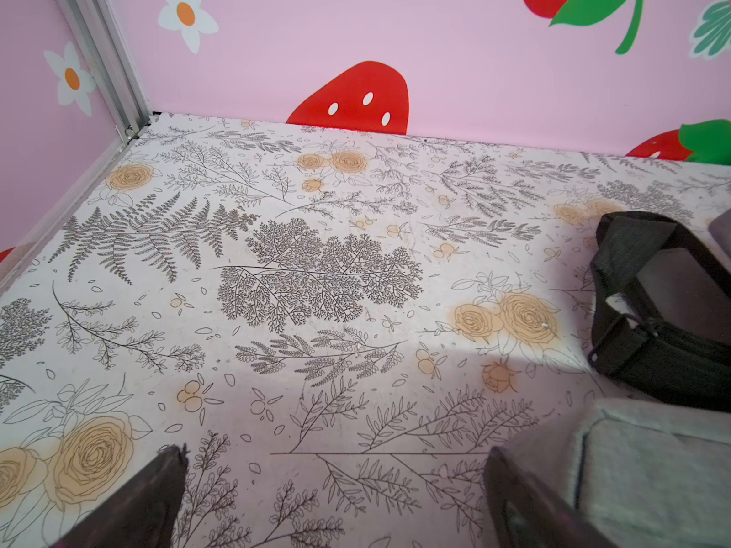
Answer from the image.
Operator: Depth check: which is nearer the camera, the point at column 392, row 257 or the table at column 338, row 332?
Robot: the table at column 338, row 332
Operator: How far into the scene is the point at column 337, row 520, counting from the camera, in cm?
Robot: 14.1 cm
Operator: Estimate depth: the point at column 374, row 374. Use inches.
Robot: 7.3 in
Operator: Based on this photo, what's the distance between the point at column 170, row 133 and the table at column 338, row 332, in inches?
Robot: 12.2 in
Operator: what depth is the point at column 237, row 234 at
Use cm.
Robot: 24.3 cm
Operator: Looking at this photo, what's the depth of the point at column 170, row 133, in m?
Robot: 0.338 m
